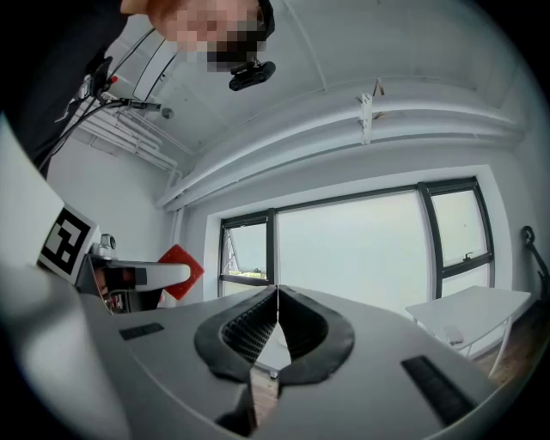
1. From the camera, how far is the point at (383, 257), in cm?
96.2 cm
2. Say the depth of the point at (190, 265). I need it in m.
0.159 m
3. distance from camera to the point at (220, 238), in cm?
180.5 cm
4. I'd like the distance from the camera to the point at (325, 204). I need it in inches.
50.2 in
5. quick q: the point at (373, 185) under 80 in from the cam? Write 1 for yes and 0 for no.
1
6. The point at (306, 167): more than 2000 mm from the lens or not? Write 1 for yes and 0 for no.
0
